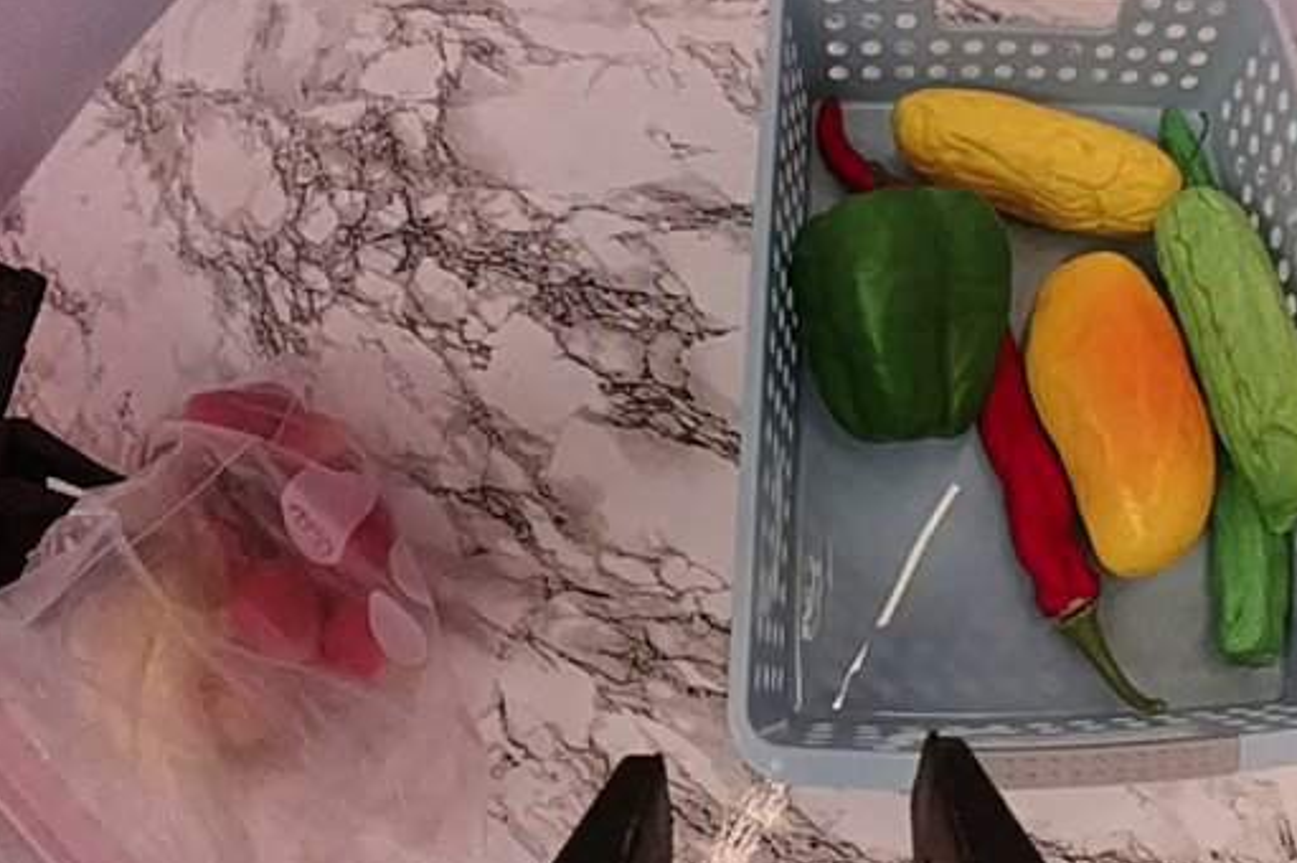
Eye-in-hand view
What's the camera's distance to the green pepper at pixel (902, 270) (inches)? Leave out the unit.
10.9

How wide is the green pepper at pixel (902, 270) from the gripper's point of view (inches)? Leave out the unit.
2.9

Looking at this photo, what's the depth of the blue-grey basket (inches)? Leave out the unit.
13.8

